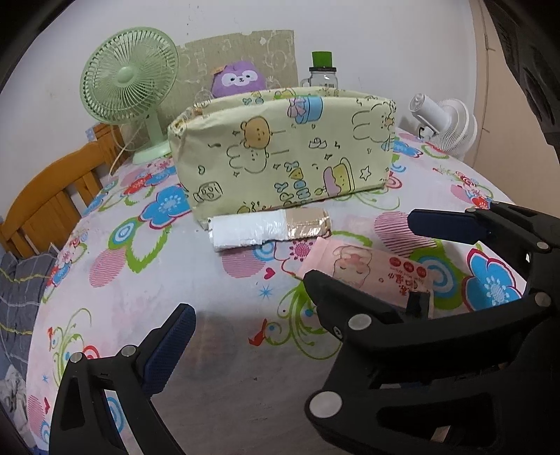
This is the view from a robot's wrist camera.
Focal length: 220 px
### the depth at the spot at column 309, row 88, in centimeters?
24.7 centimeters

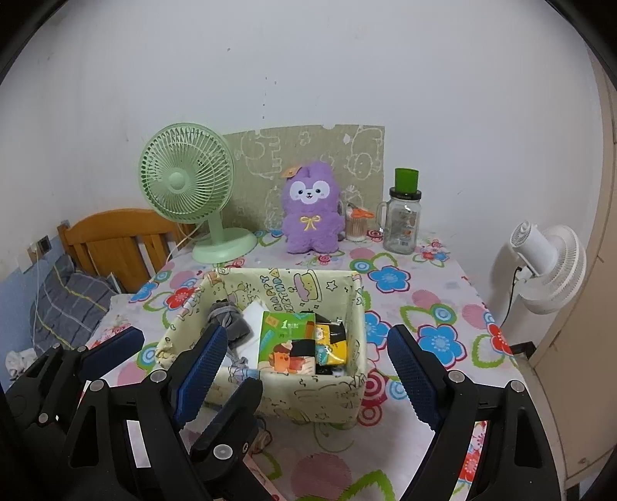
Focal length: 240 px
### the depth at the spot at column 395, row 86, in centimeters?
43.9 centimeters

